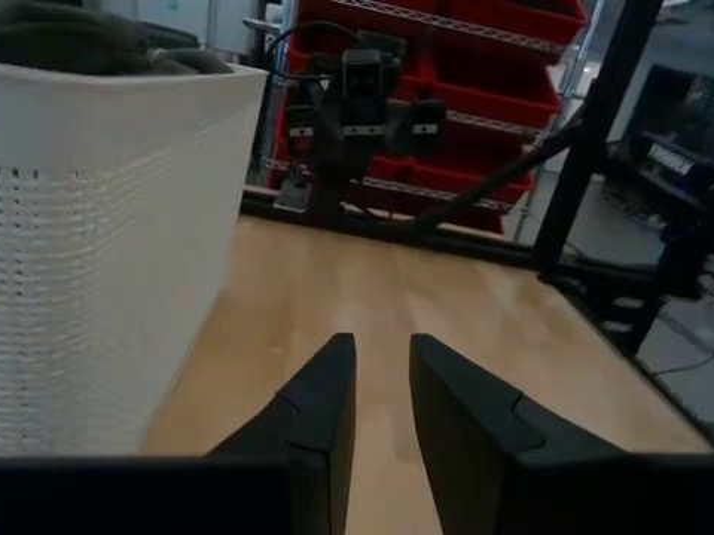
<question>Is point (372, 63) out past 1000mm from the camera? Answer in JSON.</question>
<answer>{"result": false}</answer>
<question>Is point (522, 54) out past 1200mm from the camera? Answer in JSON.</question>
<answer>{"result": true}</answer>
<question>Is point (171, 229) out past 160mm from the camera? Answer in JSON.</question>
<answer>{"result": true}</answer>
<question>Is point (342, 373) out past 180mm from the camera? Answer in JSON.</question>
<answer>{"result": false}</answer>
